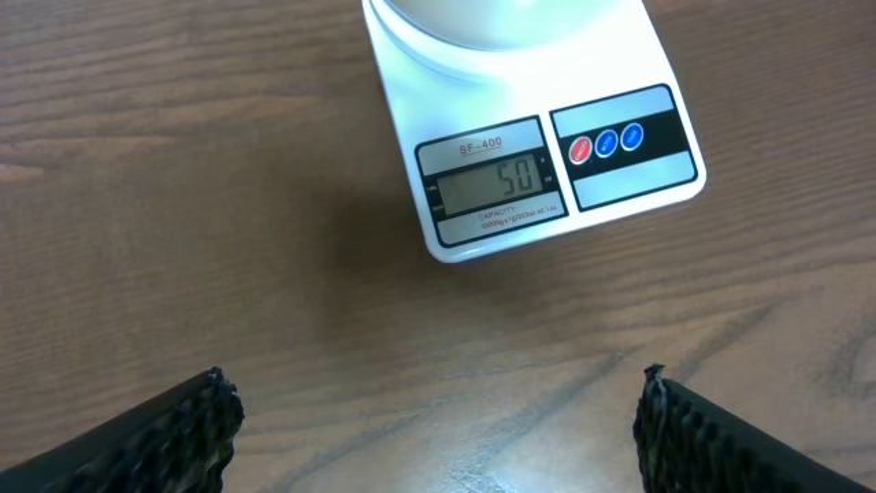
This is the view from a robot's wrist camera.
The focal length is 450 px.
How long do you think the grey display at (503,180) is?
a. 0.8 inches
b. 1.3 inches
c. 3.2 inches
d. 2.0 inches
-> d. 2.0 inches
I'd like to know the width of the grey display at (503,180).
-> 0.7 inches
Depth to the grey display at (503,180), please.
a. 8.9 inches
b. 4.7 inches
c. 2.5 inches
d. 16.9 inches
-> a. 8.9 inches
